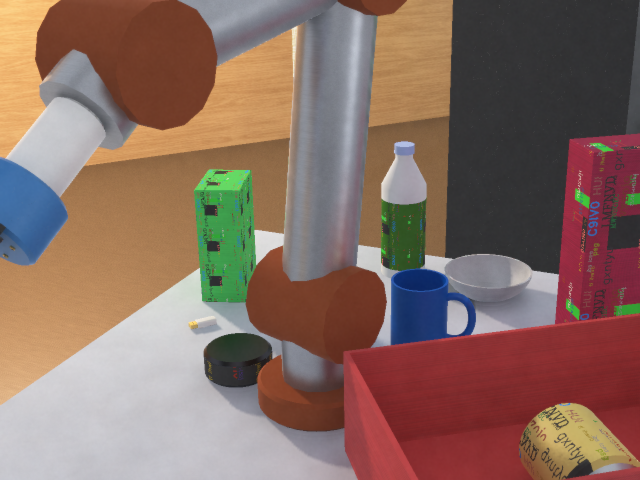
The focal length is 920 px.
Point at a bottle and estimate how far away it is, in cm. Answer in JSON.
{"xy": [403, 214], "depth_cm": 137.0}
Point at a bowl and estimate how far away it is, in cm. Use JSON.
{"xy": [488, 276], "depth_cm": 139.0}
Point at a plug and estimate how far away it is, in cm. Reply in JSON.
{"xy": [203, 322], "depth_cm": 126.8}
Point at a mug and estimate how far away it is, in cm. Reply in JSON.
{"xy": [423, 307], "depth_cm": 113.5}
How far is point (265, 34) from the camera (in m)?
0.863
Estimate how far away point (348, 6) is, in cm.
91.4
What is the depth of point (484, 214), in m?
2.328
